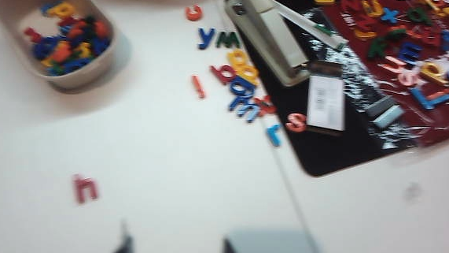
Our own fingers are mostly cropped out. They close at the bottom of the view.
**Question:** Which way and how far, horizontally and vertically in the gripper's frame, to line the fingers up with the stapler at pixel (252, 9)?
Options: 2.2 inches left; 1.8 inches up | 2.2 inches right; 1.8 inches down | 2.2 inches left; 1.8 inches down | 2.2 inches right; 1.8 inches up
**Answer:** 2.2 inches right; 1.8 inches down

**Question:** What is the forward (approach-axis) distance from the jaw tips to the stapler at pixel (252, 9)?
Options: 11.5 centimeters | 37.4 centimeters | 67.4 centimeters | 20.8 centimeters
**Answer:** 37.4 centimeters

